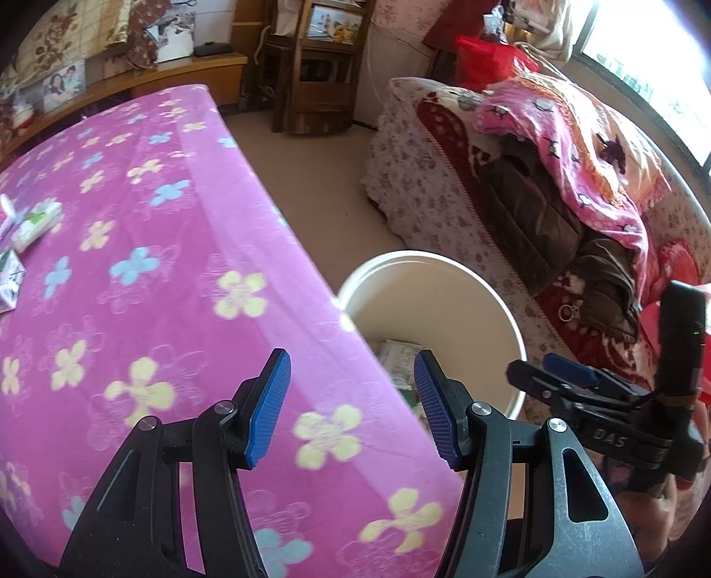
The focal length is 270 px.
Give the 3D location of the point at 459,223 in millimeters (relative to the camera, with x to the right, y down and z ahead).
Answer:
(265, -167, 628)

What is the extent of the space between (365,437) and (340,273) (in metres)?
0.652

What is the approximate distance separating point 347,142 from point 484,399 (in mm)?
1316

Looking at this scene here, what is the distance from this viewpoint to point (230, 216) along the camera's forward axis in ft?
0.691

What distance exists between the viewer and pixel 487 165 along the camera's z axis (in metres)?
0.486

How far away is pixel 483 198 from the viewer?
1.679ft

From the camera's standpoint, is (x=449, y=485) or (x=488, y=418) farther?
(x=449, y=485)

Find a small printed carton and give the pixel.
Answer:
(10,285)

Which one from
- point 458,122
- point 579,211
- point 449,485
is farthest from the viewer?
point 458,122

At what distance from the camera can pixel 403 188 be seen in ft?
2.549

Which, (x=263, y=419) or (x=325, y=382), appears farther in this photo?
(x=325, y=382)

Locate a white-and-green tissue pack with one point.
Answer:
[38, 225]

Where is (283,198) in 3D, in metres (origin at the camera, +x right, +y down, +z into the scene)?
(-0.240, -0.324, 0.905)

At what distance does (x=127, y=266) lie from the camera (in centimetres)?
15.9

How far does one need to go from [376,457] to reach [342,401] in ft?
0.130

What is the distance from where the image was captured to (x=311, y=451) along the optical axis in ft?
0.428

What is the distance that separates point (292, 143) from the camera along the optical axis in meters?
1.142

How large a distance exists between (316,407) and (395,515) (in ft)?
0.272

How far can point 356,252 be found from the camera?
0.838 m
